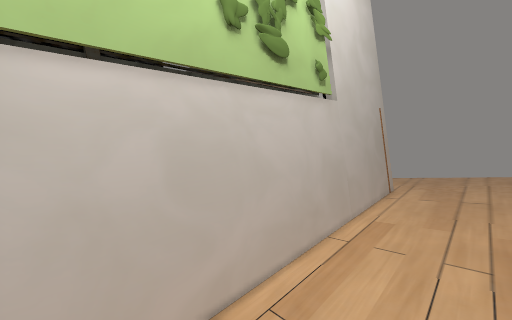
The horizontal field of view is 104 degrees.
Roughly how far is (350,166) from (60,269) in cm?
155.5

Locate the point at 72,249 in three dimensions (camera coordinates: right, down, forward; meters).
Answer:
(-0.442, 0.216, 0.488)

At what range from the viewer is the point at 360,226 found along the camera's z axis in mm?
1304

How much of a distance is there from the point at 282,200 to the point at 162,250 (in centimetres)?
56.0

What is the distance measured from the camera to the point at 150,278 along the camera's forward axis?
1.941ft

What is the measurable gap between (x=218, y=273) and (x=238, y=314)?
5.86 inches

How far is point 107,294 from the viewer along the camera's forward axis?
52.5 cm

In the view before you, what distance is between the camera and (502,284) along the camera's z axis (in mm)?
679

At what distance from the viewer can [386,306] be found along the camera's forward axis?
2.143ft

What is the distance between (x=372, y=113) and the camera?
73.68 inches

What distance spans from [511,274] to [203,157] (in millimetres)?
1172

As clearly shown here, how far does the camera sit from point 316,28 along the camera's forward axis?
4.115ft

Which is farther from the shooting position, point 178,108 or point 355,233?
point 355,233

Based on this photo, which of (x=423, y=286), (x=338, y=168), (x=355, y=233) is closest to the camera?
(x=423, y=286)

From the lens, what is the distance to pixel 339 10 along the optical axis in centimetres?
157.3

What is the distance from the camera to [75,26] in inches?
20.12

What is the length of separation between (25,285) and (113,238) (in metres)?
0.167

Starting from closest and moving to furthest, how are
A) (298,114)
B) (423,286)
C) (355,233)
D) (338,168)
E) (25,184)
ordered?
(25,184) → (423,286) → (298,114) → (355,233) → (338,168)

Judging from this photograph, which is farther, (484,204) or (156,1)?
(484,204)

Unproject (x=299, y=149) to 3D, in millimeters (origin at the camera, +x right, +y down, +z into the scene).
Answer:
(237, -57, 1106)

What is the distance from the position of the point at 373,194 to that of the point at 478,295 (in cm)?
114.1

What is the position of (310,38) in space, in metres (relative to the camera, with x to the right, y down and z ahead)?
(0.332, -0.741, 1.236)

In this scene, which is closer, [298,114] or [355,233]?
[298,114]
